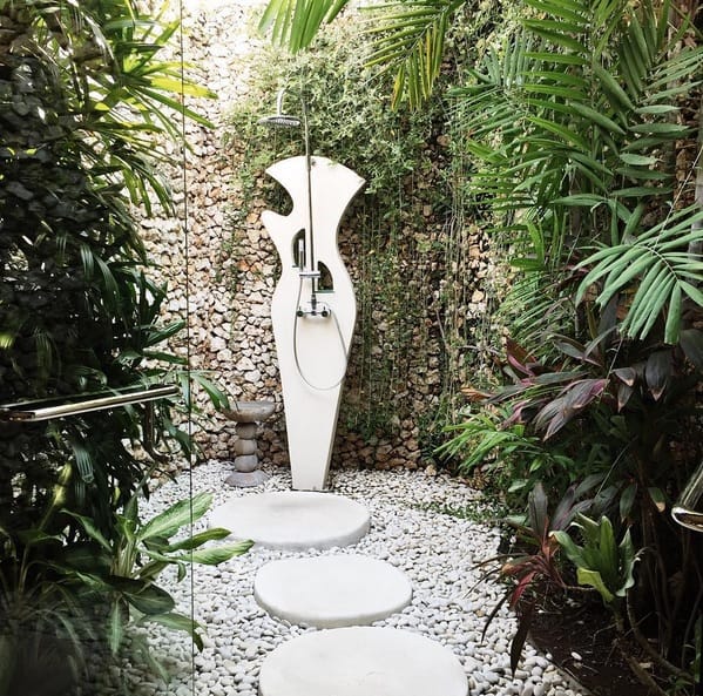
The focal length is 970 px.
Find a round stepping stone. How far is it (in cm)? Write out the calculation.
Location: (293, 519)
Edges: (210, 517), (367, 522)
Apparent size = sqrt((367 - 210)**2 + (522 - 517)**2) = 157 px
Real size ~ 75.5 cm
Distance = focal length * real size / apparent size = 970 * 75.5 / 157 = 466.5 cm
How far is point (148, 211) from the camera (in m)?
2.848
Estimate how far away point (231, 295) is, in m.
5.729
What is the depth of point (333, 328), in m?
5.299
